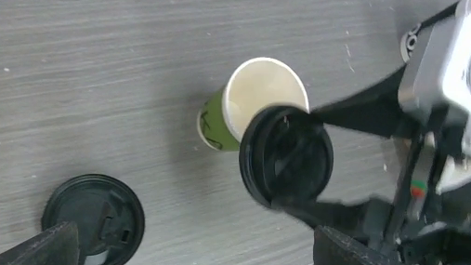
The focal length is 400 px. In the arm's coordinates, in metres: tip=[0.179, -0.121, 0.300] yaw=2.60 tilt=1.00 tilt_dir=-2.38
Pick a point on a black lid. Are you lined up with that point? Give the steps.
Black lid: at (93, 201)
Where the gripper would land if lowered straight down: (99, 220)
Gap right in the image ~ -0.005 m
Gap up in the image ~ 0.018 m
Image right, in the arm's axes = (cos(yaw), sin(yaw)) = (cos(2.60), sin(2.60)) = (-0.857, 0.516)
Image up, in the arm's axes = (-sin(yaw), cos(yaw)) = (-0.516, -0.857)
Move = gap right * image right + gap up * image up = -0.005 * (-0.857, 0.516) + 0.018 * (-0.516, -0.857) = (-0.005, -0.018) m
New position = tip + move = (0.179, -0.121) + (-0.005, -0.018) = (0.174, -0.139) m
Length of the move = sqrt((-0.005)**2 + (-0.018)**2) = 0.019 m
Lined up (within 0.02 m)? 0.019 < 0.02, so yes
